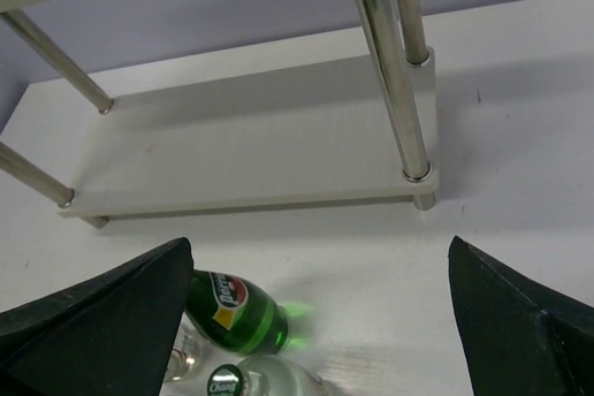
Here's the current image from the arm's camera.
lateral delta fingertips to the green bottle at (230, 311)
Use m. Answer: 0.084 left
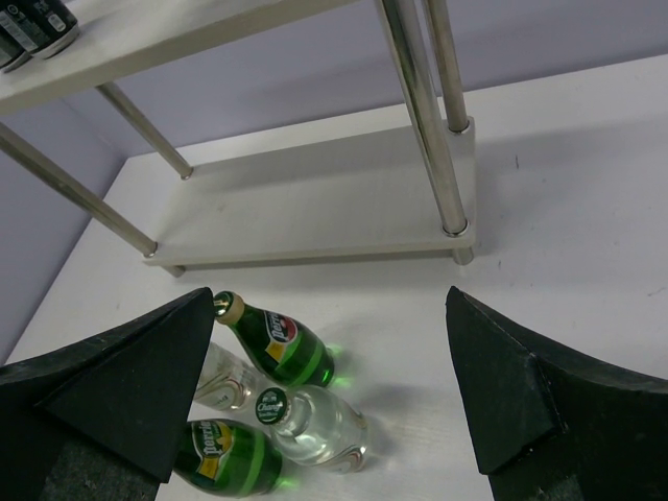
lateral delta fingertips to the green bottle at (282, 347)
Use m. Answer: 0.054 left
